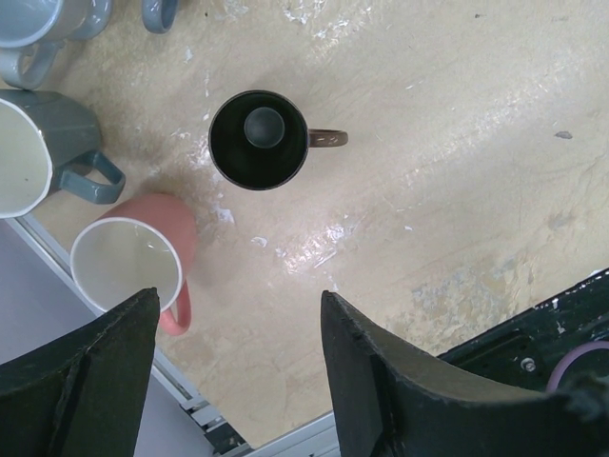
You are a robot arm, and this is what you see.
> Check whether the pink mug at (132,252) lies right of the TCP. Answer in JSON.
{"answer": false}
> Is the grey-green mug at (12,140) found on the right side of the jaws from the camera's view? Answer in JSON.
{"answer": false}
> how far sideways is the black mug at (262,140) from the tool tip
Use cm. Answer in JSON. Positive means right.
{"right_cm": 1}
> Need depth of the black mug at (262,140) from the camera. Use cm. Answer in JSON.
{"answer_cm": 35}
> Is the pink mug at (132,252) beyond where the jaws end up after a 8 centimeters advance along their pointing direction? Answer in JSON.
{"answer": true}
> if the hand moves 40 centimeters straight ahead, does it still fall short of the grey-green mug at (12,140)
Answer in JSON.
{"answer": false}
